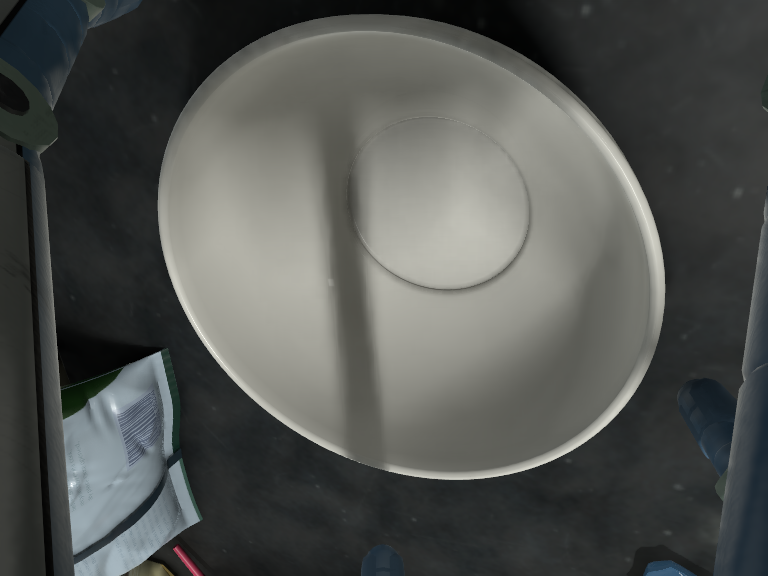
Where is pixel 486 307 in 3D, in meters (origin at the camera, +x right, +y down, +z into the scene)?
(0.039, 0.007, 0.233)

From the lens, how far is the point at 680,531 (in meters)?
0.282

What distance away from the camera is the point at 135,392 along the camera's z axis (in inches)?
12.76

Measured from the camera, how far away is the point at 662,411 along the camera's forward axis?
9.87 inches

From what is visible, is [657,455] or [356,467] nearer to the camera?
[657,455]

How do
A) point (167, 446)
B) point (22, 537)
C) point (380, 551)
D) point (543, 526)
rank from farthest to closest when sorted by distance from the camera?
1. point (167, 446)
2. point (543, 526)
3. point (380, 551)
4. point (22, 537)

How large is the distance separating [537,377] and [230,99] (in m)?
0.133

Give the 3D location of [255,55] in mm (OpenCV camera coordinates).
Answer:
(-32, -57, 152)

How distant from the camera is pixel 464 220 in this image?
8.87 inches

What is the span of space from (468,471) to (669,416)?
3.88 inches

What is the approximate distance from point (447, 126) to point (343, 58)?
4.7 centimetres

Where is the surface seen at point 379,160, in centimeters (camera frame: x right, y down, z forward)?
(-0.2, -4.6, 22.3)

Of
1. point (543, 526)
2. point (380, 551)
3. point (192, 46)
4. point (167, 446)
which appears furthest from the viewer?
point (167, 446)

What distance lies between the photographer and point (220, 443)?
362 millimetres

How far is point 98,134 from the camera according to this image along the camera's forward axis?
269 mm

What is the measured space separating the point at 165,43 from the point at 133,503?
9.87 inches

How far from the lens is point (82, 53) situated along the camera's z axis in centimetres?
25.0

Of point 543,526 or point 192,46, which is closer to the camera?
point 192,46

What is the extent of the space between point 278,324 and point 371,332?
0.037m

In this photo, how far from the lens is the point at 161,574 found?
460mm

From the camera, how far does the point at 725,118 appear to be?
0.188 m

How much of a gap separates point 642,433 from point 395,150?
15.7 centimetres

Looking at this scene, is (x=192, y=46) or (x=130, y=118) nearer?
(x=192, y=46)
